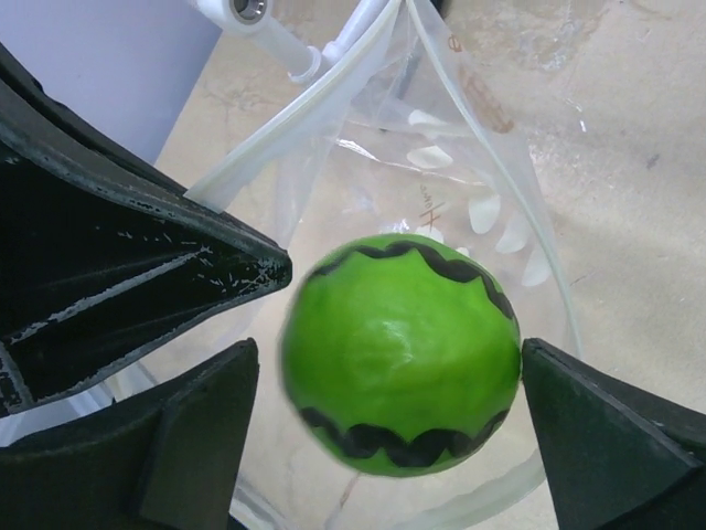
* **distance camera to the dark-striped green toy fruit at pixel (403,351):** 5 inches
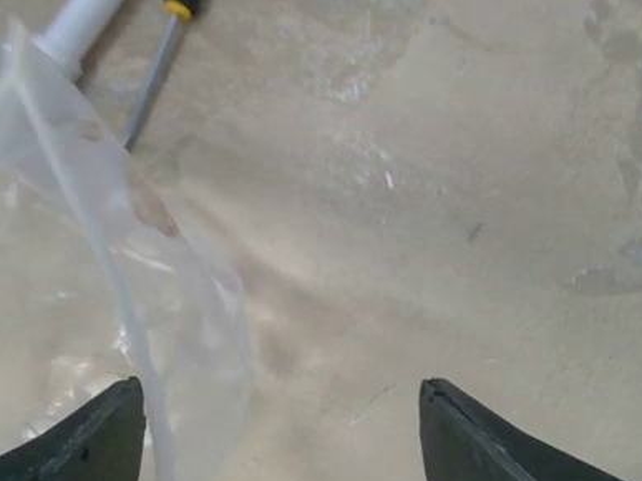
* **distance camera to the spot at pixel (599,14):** 15 inches
